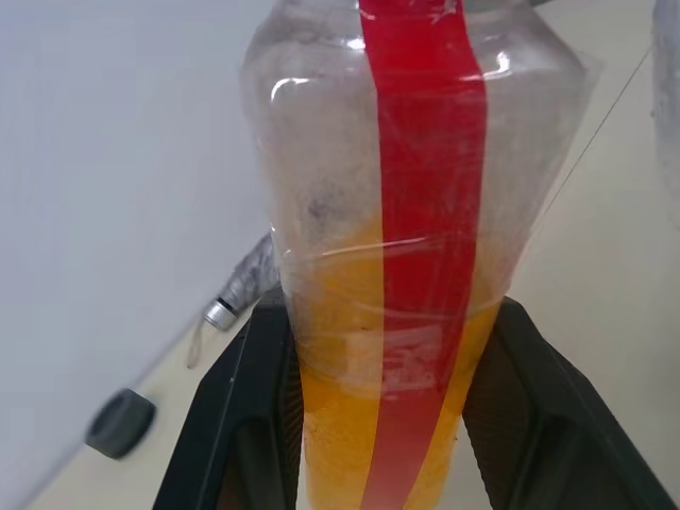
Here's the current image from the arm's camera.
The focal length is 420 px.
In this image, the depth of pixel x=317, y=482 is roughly 9.0 cm.
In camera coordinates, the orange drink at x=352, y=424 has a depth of 7.5 cm.
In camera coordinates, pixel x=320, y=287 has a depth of 6.5 cm.
